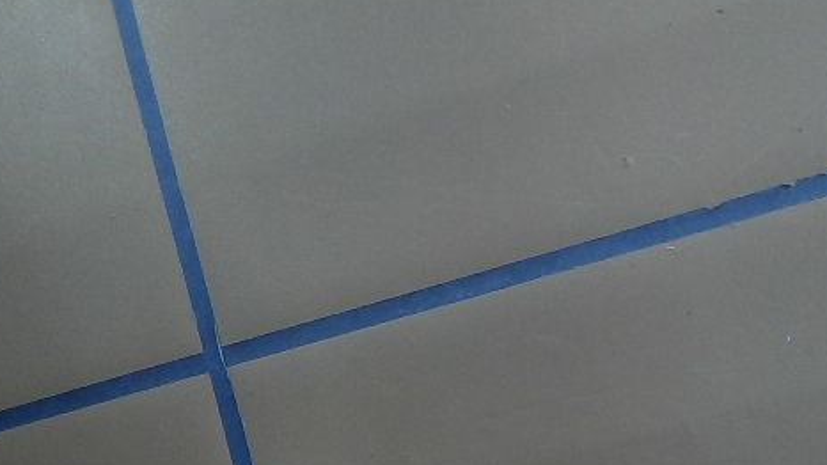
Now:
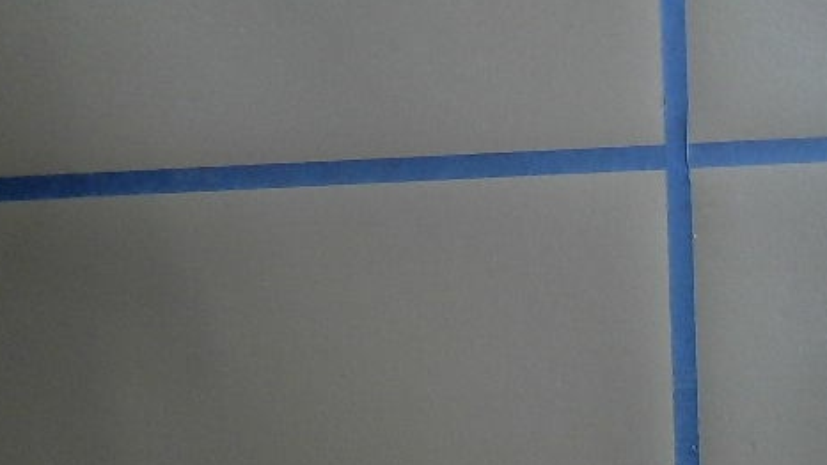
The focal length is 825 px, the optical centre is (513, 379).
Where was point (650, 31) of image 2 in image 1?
[170, 262]
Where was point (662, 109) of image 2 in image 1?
[194, 323]
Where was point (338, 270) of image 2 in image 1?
out of view
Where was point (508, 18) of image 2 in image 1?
[63, 279]
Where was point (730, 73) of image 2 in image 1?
[241, 281]
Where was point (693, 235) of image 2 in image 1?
[242, 423]
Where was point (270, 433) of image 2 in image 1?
out of view
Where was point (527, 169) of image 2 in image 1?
[105, 397]
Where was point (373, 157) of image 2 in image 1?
out of view
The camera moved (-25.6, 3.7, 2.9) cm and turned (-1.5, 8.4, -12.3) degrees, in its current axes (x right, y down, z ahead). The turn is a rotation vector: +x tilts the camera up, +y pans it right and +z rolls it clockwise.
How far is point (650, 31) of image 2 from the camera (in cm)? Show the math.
Match in image 1: (170, 262)
Lens distortion: small
Without the rotation = (170, 262) rotated by (1.5, -8.4, 12.3) degrees = (55, 141)
Disparity in x = 55 − 650 = -595 px
Pixels from centre = 55 − 513 = -458 px
Depth = (focal length × move right − pixels from centre × move ahead) / disparity = (825 × (-25.6) − (-458) × 2.9) / (-595) = (-21120 − (-1328.2)) / (-595) = -19791.8 / (-595) = 33.3 cm
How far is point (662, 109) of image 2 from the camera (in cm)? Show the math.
Match in image 1: (194, 323)
Lens distortion: small
Without the rotation = (194, 323) rotated by (1.5, -8.4, 12.3) degrees = (69, 211)
Disparity in x = 69 − 662 = -593 px
Pixels from centre = 69 − 513 = -444 px
Depth = (focal length × move right − pixels from centre × move ahead) / disparity = (825 × (-25.6) − (-444) × 2.9) / (-593) = (-21120 − (-1287.6)) / (-593) = -19832.4 / (-593) = 33.4 cm
